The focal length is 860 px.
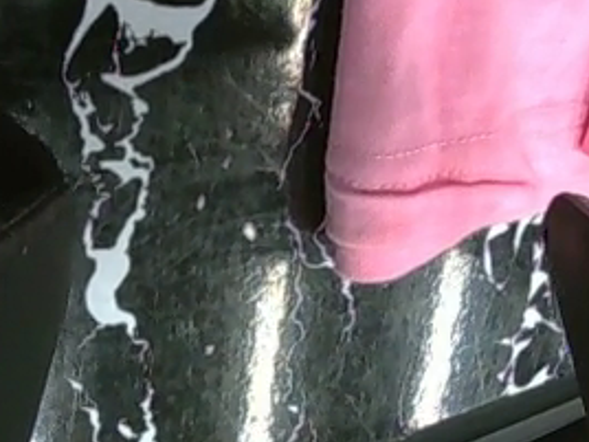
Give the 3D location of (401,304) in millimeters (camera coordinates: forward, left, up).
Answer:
(221, -27, -21)

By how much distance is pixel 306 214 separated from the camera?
0.616ft

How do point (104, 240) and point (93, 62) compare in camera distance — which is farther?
point (104, 240)

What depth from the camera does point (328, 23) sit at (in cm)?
16.5

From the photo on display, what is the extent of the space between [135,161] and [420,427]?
0.135 m

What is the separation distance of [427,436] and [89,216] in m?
0.141

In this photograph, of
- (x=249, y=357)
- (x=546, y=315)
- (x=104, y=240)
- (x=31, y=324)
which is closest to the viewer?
(x=31, y=324)

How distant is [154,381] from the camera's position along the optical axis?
191 mm

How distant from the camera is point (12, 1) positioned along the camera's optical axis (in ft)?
0.435

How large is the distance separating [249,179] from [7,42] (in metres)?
0.057

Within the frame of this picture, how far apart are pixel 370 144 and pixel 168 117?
1.60 inches

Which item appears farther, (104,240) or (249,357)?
(249,357)

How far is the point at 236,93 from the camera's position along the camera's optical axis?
0.533ft

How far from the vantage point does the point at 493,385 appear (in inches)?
10.37

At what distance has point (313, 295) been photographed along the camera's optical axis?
203 millimetres

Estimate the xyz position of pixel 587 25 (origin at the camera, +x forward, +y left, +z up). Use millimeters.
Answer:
(194, -69, 46)

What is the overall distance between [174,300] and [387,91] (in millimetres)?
62

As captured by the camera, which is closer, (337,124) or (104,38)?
(104,38)

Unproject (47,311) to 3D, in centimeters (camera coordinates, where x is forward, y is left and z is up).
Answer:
(13.8, 3.9, -1.4)

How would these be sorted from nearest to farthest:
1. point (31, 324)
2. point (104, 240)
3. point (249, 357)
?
point (31, 324) < point (104, 240) < point (249, 357)

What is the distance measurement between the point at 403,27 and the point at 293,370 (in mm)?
90

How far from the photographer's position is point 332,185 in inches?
6.97

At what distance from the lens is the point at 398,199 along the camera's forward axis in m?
0.178
